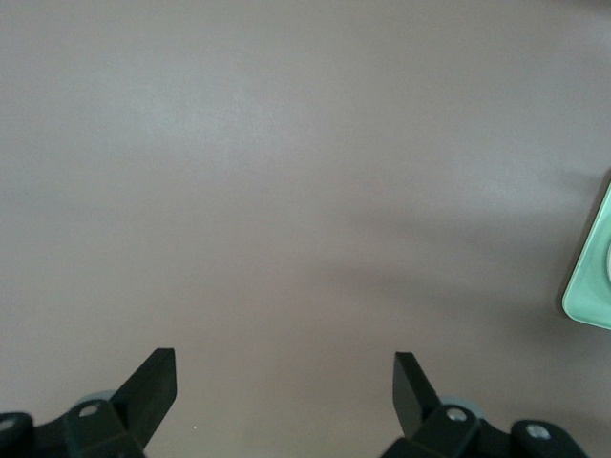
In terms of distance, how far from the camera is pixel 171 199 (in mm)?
600

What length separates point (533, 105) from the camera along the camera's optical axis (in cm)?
56.2

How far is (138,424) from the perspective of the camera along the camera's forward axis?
0.390 ft

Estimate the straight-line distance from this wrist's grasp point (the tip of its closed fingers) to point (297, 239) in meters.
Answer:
0.445

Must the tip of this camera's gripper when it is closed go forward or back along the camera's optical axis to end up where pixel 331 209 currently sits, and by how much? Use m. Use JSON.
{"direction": "forward", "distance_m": 0.433}

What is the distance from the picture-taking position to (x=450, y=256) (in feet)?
1.988

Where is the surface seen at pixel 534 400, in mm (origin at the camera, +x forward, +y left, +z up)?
(647, -398, -295)

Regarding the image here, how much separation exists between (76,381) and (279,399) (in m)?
0.366

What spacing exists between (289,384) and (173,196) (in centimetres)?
38.0

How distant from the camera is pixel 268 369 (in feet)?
2.126

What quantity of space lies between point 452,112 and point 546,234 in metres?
0.253

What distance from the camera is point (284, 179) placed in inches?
23.25

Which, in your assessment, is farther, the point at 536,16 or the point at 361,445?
the point at 361,445

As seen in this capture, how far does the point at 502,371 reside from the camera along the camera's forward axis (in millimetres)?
639

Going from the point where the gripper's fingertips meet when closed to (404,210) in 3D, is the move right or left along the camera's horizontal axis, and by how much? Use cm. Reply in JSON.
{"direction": "right", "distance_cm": 16.4}

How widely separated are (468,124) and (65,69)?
0.630m

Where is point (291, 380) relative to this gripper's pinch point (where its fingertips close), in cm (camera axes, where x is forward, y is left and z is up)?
(48.6, 1.9, -19.7)

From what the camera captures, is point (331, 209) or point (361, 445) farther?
point (361, 445)

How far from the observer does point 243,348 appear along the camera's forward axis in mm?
642

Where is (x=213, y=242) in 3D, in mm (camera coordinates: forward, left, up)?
(611, 157, -16)

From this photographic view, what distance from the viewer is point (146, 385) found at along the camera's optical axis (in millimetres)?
123

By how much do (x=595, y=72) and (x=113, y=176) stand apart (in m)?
0.763

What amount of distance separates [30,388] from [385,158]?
2.444ft

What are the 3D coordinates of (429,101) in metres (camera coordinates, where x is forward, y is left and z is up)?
(0.565, -0.185, 0.202)

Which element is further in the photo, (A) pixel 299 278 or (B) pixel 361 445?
(B) pixel 361 445
